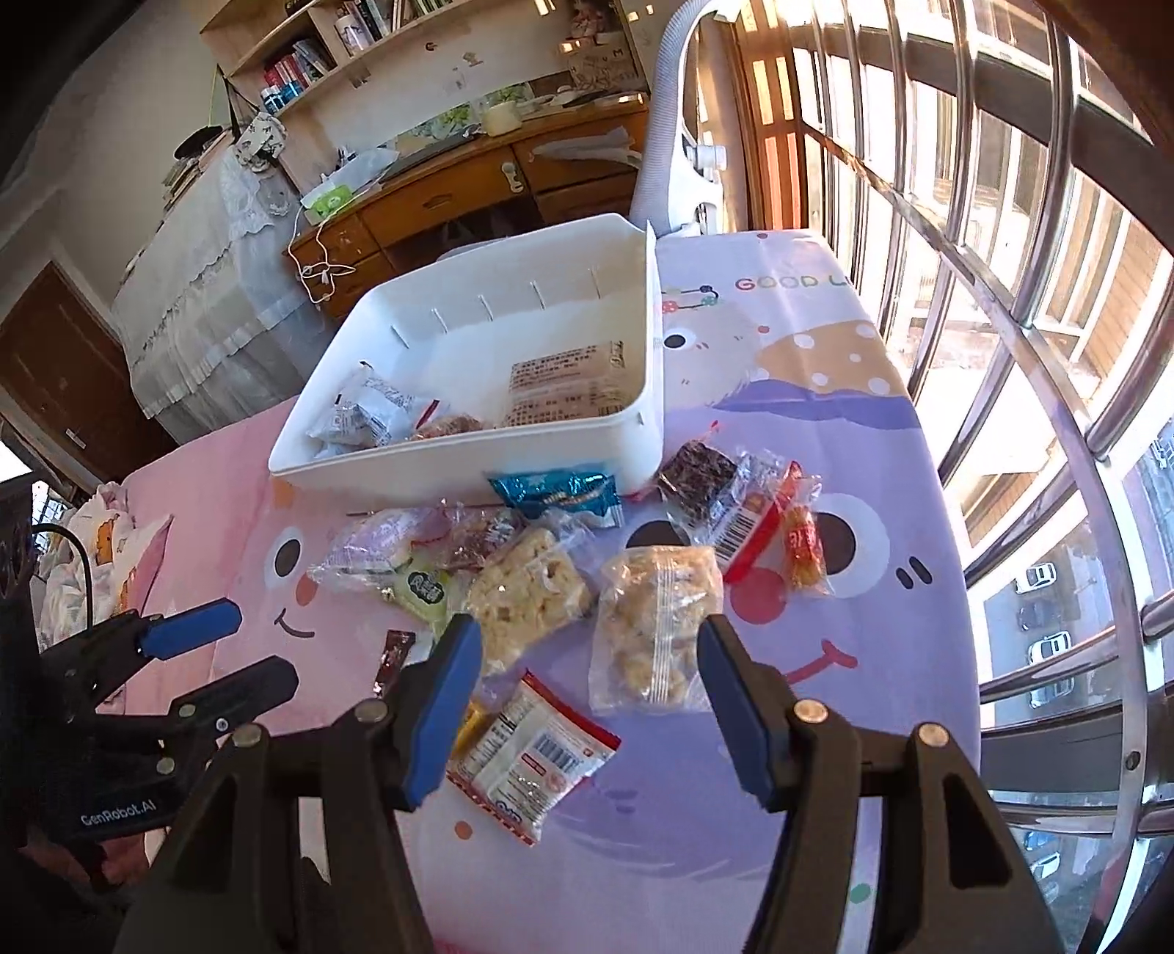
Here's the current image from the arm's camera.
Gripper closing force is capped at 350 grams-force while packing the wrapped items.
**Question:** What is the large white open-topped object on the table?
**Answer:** A plastic storage bin

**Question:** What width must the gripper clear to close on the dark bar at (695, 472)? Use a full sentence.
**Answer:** The dark bar at (695, 472) measures 3.8 centimeters across.

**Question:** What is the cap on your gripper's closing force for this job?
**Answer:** The closing force is capped at 350 grams-force.

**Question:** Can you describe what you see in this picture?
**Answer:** Wrapped snacks lie on a cartoon-patterned tablecloth around a white bin, with black and blue gripper jaws in front, a wooden desk behind and a barred window on the right.

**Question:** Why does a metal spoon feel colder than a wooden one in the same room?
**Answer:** Metal conducts heat away from your hand faster than wood does.

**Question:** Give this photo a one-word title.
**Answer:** Snacks

